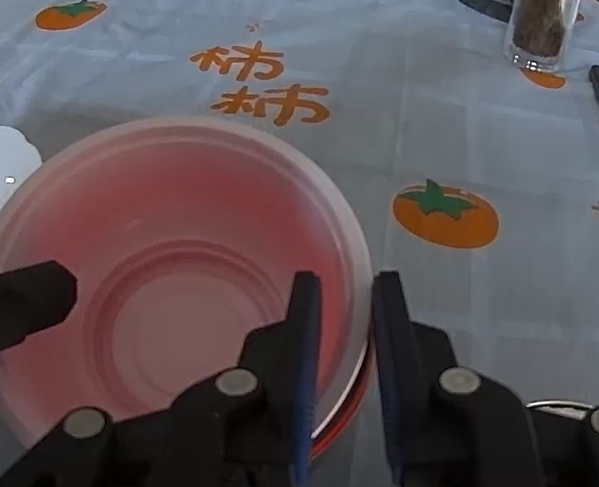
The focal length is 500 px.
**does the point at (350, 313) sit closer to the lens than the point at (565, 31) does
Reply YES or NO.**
YES

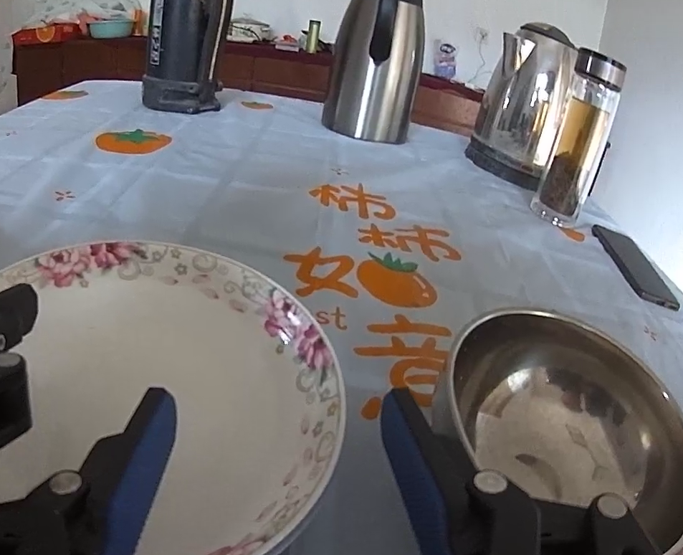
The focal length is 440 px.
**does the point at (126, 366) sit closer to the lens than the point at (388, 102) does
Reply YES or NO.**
YES

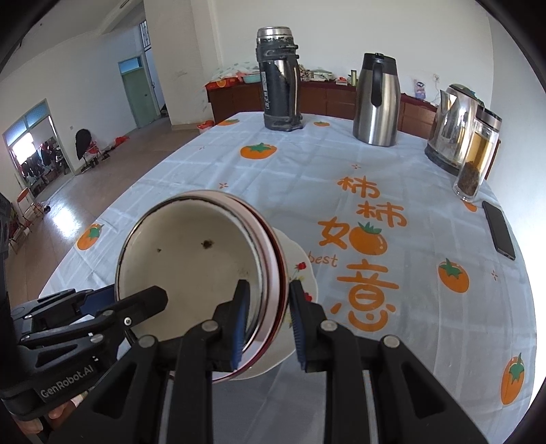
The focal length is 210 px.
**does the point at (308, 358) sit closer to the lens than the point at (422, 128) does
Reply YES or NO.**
YES

